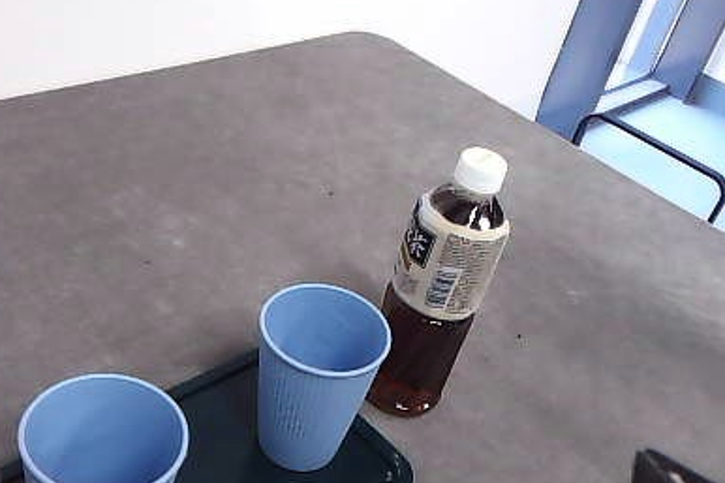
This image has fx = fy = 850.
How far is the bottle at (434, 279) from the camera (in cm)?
58.2
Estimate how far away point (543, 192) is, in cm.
96.2
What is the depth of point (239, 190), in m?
0.841
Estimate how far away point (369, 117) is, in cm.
102.6
